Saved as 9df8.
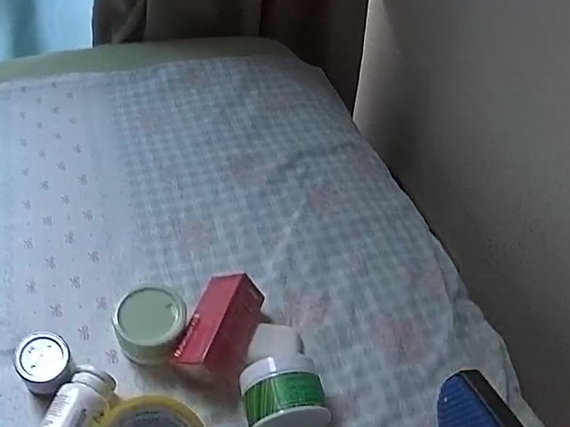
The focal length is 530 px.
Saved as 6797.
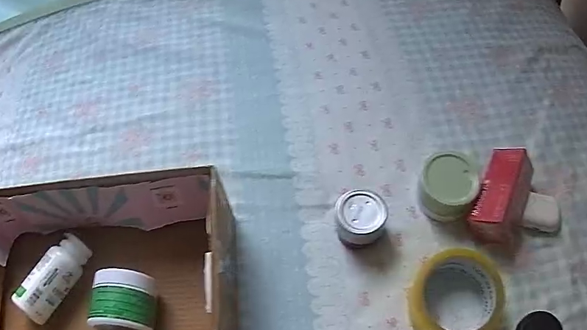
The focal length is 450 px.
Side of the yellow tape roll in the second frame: right.
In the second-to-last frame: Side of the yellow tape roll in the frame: left.
